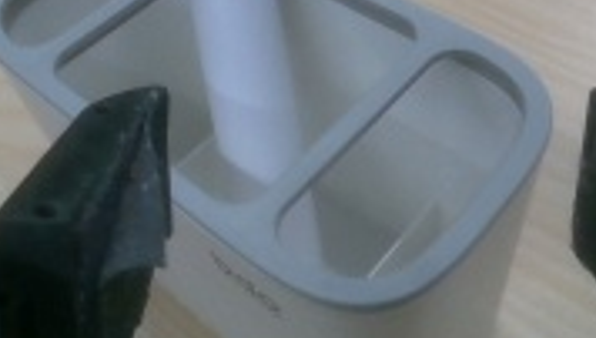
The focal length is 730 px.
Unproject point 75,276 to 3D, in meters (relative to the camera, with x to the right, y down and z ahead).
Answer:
(-0.020, 0.010, 0.068)

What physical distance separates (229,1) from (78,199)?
130mm

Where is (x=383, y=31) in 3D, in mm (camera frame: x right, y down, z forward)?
(22, -36, 188)

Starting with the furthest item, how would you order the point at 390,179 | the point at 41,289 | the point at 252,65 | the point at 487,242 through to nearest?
1. the point at 390,179
2. the point at 252,65
3. the point at 487,242
4. the point at 41,289

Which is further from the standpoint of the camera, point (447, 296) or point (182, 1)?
point (182, 1)

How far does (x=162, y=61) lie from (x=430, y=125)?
0.271 ft

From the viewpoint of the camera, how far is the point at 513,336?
24.6 cm

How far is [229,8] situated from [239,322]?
0.281 ft

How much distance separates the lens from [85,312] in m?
0.070

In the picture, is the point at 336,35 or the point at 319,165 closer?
the point at 319,165

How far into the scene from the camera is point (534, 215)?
27.0cm

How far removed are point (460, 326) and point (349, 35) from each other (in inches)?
3.16

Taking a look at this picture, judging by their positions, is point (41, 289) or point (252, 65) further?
point (252, 65)

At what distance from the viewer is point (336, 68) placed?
210mm

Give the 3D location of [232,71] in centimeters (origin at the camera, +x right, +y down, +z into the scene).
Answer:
(-1.8, -2.7, 19.8)

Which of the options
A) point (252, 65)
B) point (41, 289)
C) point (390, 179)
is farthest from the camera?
point (390, 179)

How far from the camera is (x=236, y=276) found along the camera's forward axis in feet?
0.536

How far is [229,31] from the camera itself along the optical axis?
0.194 metres

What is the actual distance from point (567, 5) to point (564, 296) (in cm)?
14.5

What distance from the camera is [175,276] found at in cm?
22.8

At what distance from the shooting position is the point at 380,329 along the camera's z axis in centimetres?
14.5

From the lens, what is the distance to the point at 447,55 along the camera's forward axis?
0.172m

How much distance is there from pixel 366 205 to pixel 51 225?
0.676 feet
